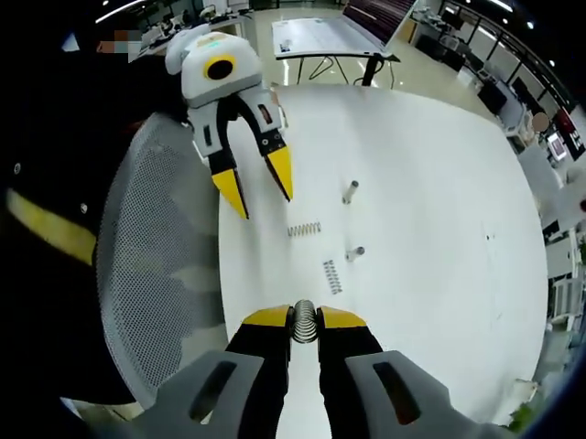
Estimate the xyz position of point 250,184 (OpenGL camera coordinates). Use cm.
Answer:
(-9.0, 7.0, -33.5)

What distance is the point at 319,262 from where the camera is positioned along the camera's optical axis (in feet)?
0.964

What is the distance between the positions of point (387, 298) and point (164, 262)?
0.351m

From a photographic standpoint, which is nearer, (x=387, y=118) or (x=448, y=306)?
(x=448, y=306)

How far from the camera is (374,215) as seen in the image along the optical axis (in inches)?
12.55

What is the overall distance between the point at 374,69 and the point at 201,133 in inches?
25.95

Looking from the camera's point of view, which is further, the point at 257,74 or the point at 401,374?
the point at 257,74

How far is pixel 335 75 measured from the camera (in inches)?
63.98

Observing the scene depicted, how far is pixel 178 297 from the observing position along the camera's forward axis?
0.232 metres

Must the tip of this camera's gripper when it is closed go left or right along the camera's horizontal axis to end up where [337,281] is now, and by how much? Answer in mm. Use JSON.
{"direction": "right", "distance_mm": 53}

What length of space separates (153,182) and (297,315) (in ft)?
0.890

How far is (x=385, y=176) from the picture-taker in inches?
13.55

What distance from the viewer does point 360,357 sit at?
56 mm

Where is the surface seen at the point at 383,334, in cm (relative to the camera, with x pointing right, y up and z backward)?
(13.4, -18.1, -25.6)

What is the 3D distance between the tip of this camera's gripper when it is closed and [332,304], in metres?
0.167

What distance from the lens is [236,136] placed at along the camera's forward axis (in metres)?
0.373

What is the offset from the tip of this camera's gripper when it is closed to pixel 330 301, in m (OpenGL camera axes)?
(0.042, -0.057, -0.150)

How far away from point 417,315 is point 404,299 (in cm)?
4.3

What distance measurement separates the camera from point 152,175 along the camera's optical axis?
0.723ft

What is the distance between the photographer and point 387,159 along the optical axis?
35.8 centimetres

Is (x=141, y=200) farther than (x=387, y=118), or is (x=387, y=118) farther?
(x=387, y=118)

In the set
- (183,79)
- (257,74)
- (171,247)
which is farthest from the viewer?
(171,247)

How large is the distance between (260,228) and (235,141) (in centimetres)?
20.4

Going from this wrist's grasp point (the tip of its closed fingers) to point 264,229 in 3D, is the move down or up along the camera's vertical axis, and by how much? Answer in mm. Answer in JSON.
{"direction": "up", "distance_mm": 52}

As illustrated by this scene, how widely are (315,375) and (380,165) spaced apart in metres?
0.397

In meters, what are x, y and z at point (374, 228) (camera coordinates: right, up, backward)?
(0.126, -0.009, -0.312)

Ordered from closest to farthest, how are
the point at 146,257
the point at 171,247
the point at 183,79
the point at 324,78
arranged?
the point at 183,79
the point at 146,257
the point at 171,247
the point at 324,78
